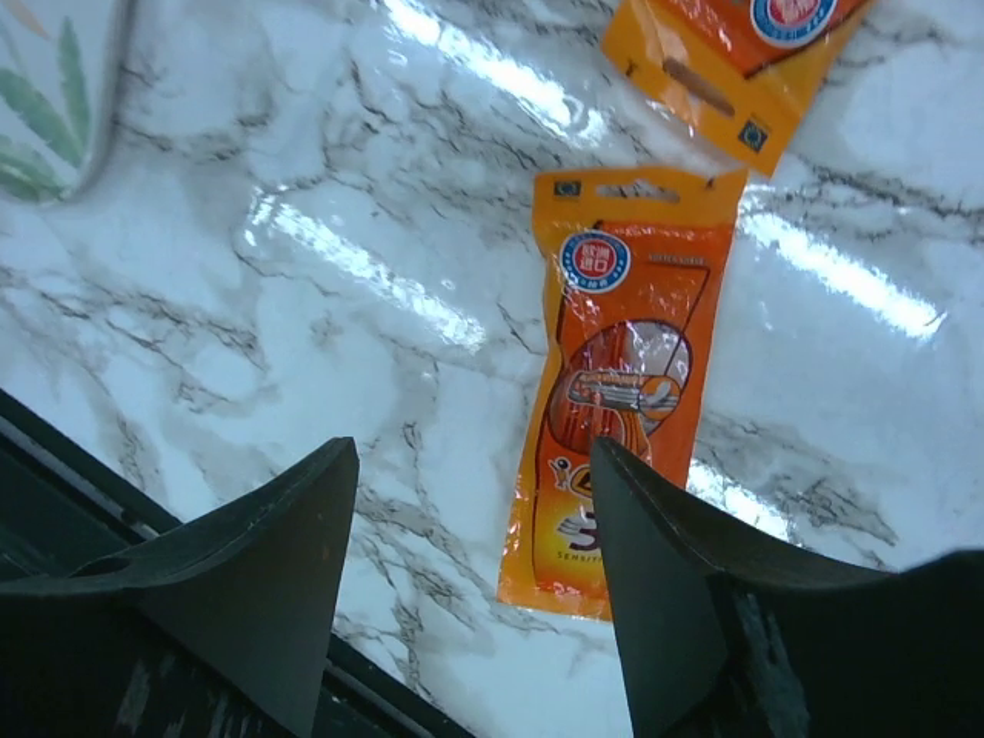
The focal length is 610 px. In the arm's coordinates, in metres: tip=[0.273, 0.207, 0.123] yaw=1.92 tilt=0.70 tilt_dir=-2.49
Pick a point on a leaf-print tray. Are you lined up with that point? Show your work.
Leaf-print tray: at (59, 45)
Where the gripper would land, going straight down: (539, 371)
Error right in the picture ≈ -0.215 m
Error up in the picture ≈ 0.139 m
Picture right, in the arm's axes = (cos(yaw), sin(yaw)) = (cos(1.92), sin(1.92)) = (-0.342, 0.940)
Picture up, in the arm's axes = (-sin(yaw), cos(yaw)) = (-0.940, -0.342)
Move = error right · picture right + error up · picture up = -0.215 · (-0.342, 0.940) + 0.139 · (-0.940, -0.342) = (-0.057, -0.250) m
Goal = tip + move = (0.273, 0.207) + (-0.057, -0.250) = (0.216, -0.043) m
Length of the move = √((-0.057)² + (-0.250)²) = 0.256 m
Lined up (within 0.02 m)? 0.256 ≥ 0.02, so no
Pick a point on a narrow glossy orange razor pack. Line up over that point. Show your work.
Narrow glossy orange razor pack: at (634, 242)
Where the gripper would land, going straight down: (539, 371)
Error right in the picture ≈ 0.035 m
Error up in the picture ≈ 0.050 m
Picture right, in the arm's axes = (cos(yaw), sin(yaw)) = (cos(1.92), sin(1.92)) = (-0.342, 0.940)
Picture up, in the arm's axes = (-sin(yaw), cos(yaw)) = (-0.940, -0.342)
Move = error right · picture right + error up · picture up = 0.035 · (-0.342, 0.940) + 0.050 · (-0.940, -0.342) = (-0.059, 0.016) m
Goal = tip + move = (0.273, 0.207) + (-0.059, 0.016) = (0.214, 0.223) m
Length of the move = √((-0.059)² + 0.016²) = 0.061 m
Lined up before moving (within 0.02 m)? 0.061 ≥ 0.02, so no
